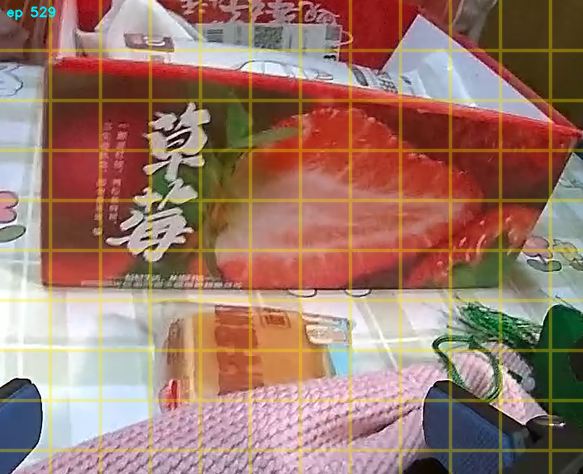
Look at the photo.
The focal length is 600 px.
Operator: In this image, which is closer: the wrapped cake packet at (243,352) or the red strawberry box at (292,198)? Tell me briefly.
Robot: I'd say the wrapped cake packet.
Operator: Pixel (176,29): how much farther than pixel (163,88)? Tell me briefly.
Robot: Roughly 143 mm.
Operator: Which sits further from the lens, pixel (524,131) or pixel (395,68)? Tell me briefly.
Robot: Pixel (395,68), I'd say.
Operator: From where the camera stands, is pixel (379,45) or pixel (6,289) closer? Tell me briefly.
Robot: Pixel (6,289) is closer to the camera.
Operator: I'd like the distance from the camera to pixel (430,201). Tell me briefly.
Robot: Maybe 312 mm.
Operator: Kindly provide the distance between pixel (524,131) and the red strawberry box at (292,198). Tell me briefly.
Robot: Straight line: 133 mm.
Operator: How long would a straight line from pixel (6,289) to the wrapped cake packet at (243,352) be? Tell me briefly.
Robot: It's about 132 mm.
